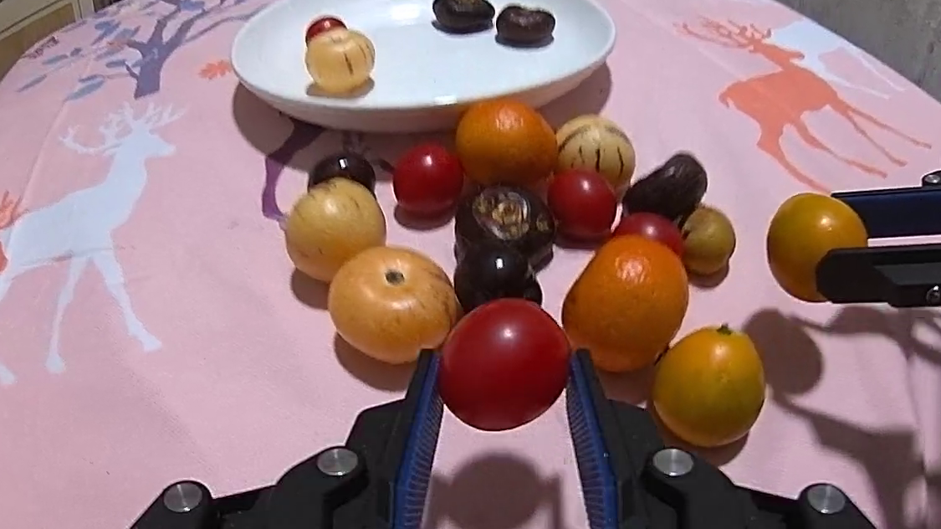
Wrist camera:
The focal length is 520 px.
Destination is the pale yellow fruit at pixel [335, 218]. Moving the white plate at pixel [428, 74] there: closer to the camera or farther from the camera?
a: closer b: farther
a
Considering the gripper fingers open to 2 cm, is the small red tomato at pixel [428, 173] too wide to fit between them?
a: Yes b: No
a
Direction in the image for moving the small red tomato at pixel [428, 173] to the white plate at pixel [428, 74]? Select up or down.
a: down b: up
b
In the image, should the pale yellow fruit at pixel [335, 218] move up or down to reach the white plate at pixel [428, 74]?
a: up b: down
a
